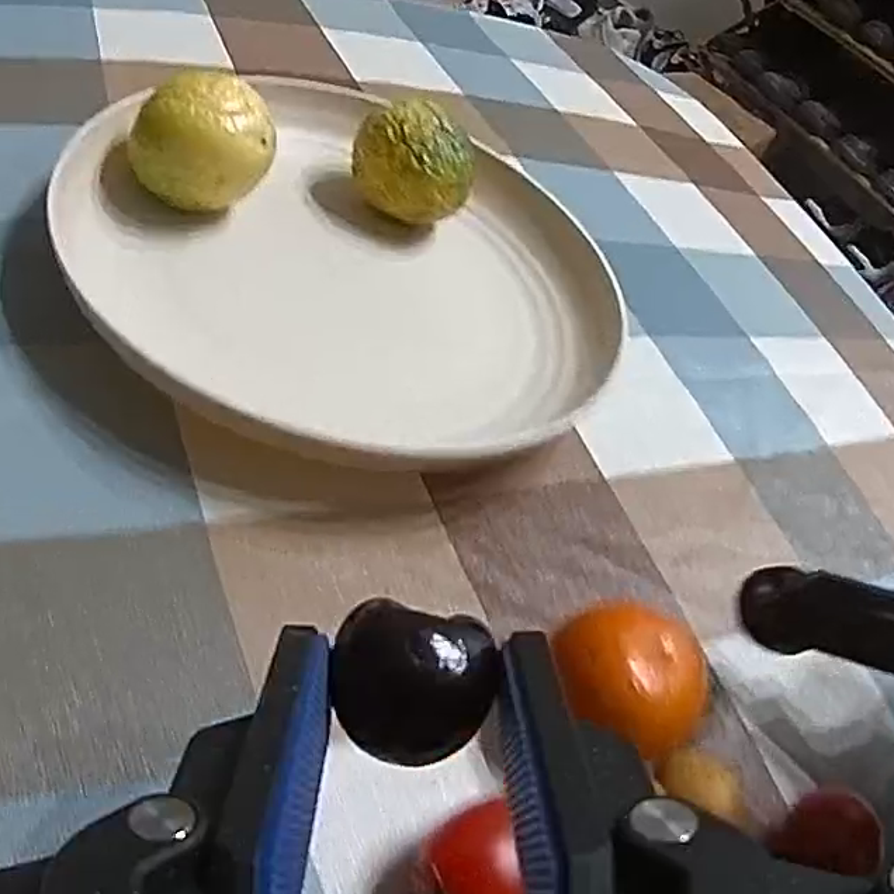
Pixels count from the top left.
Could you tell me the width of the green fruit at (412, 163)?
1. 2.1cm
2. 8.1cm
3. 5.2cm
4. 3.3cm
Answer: 3
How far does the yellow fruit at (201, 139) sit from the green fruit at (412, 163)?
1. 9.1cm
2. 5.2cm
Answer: 1
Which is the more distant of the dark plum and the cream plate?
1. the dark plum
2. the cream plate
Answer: 2
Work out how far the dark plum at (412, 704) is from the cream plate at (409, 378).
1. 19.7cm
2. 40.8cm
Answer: 1
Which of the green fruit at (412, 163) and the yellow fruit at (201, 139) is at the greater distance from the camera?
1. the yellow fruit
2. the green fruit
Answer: 2
